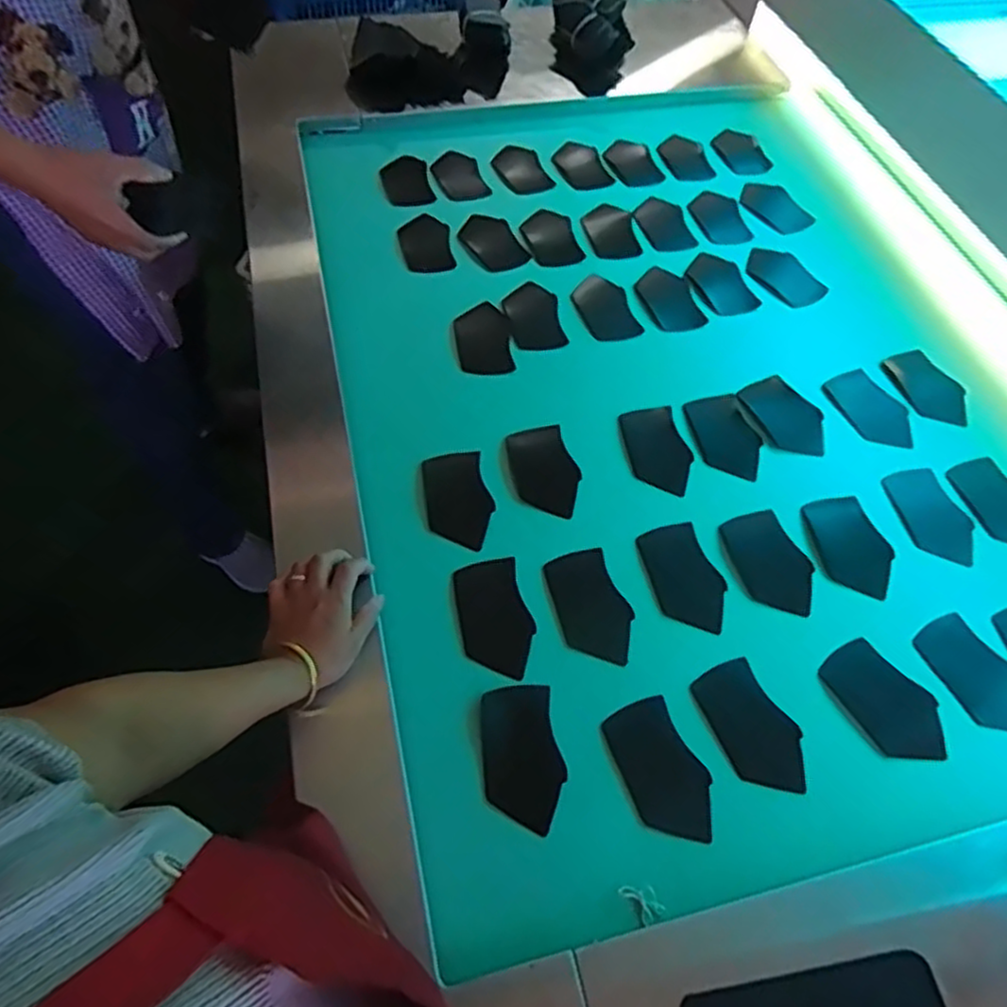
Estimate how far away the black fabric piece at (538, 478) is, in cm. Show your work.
Edge pixels: (553, 425), (553, 515)
Real size: about 10.7 cm
Apparent size = 515 - 425 = 90 px
Focal length: about 700 px
Distance = focal length * real size / apparent size = 700 * 10.7 / 90 = 83.2 cm
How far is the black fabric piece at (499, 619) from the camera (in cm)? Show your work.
Edge pixels: (490, 561), (514, 680)
Real size: about 12.7 cm
Apparent size = sqrt((514 - 490)^2 + (680 - 561)^2) = 121 px
Distance = focal length * real size / apparent size = 700 * 12.7 / 121 = 73.5 cm
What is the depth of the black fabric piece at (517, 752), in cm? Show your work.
Edge pixels: (529, 685), (541, 836)
Real size: about 14.1 cm
Apparent size = sqrt((541 - 529)^2 + (836 - 685)^2) = 151 px
Distance = focal length * real size / apparent size = 700 * 14.1 / 151 = 65.4 cm
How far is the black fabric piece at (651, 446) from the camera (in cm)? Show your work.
Edge pixels: (649, 408), (678, 496)
Real size: about 11.4 cm
Apparent size = sqrt((678 - 649)^2 + (496 - 408)^2) = 93 px
Distance = focal length * real size / apparent size = 700 * 11.4 / 93 = 85.8 cm
